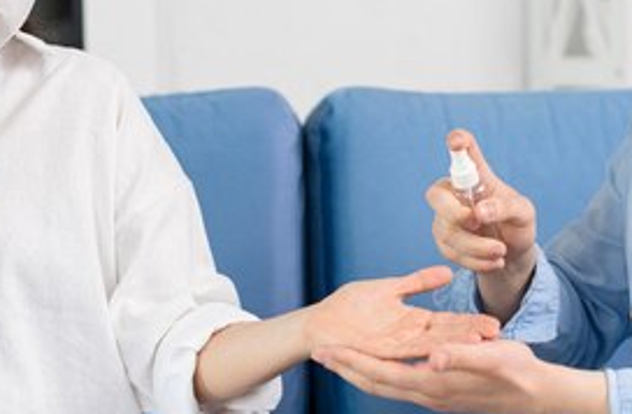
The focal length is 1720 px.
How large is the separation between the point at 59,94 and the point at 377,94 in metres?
0.55

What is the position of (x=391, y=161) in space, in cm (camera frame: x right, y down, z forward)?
(9, -5, 194)

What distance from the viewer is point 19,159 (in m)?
1.50

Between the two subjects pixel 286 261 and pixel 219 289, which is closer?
pixel 219 289

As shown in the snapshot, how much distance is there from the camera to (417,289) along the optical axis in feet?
4.66

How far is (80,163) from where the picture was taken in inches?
59.2

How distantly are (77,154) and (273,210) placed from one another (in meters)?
0.44

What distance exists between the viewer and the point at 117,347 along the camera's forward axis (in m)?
1.50

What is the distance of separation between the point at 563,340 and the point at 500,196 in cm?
20

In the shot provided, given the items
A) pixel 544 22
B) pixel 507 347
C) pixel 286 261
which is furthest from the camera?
pixel 544 22

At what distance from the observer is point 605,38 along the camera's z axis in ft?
10.4

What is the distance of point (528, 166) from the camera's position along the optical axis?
196 cm

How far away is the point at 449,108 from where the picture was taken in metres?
1.99

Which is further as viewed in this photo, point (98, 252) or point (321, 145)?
point (321, 145)

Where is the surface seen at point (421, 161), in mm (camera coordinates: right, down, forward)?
(119, -51, 1946)

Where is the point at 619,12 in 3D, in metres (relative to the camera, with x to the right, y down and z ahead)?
(0.54, -0.35, 3.09)

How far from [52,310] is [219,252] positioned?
43 cm

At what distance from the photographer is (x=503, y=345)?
4.24ft

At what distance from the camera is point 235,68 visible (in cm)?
330

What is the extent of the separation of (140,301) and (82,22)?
177 centimetres

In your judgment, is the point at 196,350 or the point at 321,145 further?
the point at 321,145

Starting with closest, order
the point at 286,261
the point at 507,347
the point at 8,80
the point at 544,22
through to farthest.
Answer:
1. the point at 507,347
2. the point at 8,80
3. the point at 286,261
4. the point at 544,22

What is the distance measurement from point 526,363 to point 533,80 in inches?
85.2
